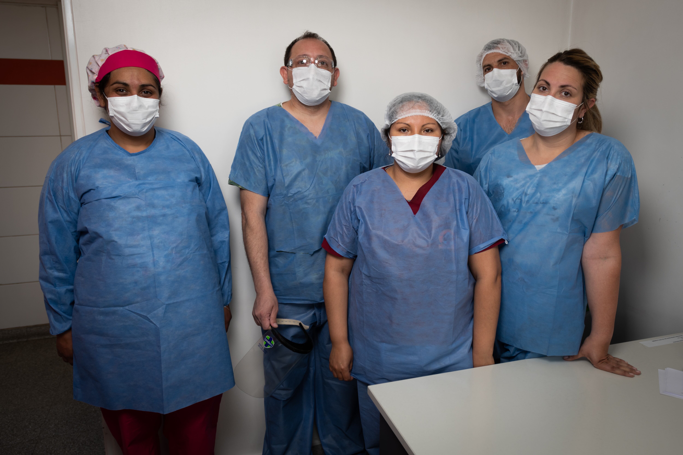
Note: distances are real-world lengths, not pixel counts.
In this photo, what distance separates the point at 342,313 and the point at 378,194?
45 cm

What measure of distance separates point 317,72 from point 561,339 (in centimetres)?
135

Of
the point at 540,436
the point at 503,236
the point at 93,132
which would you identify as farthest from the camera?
the point at 93,132

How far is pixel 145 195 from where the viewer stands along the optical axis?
140cm

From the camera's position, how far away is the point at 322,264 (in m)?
1.73

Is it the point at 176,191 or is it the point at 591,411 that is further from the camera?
the point at 176,191

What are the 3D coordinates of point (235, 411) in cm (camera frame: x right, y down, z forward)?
(-53, 92, 203)

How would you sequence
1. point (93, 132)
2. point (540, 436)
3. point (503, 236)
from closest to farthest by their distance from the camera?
point (540, 436)
point (503, 236)
point (93, 132)

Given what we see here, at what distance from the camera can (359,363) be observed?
143 centimetres

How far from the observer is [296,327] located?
5.70 feet

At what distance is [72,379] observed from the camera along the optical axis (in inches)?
106

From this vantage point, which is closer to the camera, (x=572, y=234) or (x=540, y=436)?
(x=540, y=436)

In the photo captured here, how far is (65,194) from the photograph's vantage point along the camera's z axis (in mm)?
1392

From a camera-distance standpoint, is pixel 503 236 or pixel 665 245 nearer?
pixel 503 236

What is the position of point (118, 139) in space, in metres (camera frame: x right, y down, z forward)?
(-0.81, -0.32, 1.47)

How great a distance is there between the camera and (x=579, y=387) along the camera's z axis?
1157 mm

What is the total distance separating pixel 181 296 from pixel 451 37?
6.03ft

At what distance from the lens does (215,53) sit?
1.81 metres

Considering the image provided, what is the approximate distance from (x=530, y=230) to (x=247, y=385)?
4.46 ft

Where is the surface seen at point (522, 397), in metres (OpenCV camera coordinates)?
(0.49, 0.46, 1.09)

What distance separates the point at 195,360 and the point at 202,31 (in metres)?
1.39

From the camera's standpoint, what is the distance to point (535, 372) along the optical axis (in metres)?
1.24

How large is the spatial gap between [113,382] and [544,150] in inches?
68.0
